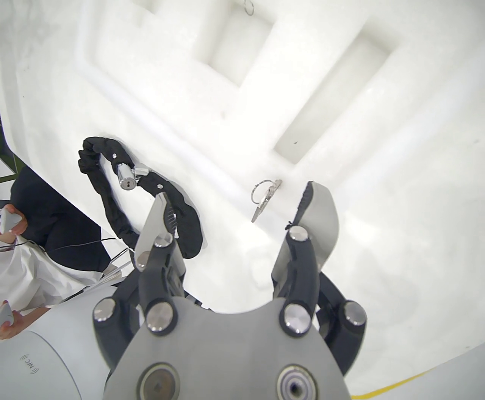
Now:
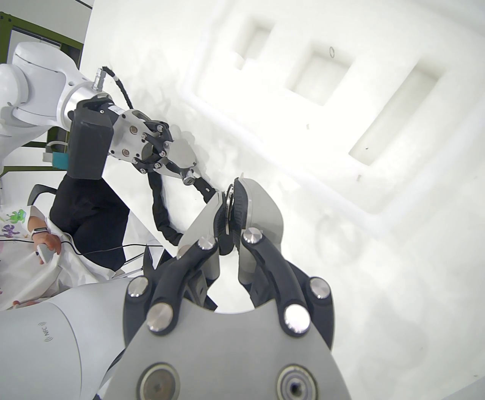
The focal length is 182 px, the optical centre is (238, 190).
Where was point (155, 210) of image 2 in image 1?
[109, 217]
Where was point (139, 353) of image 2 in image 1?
on the gripper
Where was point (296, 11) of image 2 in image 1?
out of view
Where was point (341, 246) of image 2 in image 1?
hidden
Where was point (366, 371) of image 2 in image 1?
hidden
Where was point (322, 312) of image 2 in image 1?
on the gripper
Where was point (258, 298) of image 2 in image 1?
on the gripper
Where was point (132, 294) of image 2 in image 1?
on the gripper
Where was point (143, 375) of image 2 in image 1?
on the gripper
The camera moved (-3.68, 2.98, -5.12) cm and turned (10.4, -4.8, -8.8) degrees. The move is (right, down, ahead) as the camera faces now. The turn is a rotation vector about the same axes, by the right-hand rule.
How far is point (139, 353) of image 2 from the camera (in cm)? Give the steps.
Match in image 1: it moves with the camera, so can't triangulate
Depth by eye ≈ 4.9 cm
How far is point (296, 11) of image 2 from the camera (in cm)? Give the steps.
Match in image 1: out of view, so can't triangulate
Depth by eye ≈ 18.0 cm
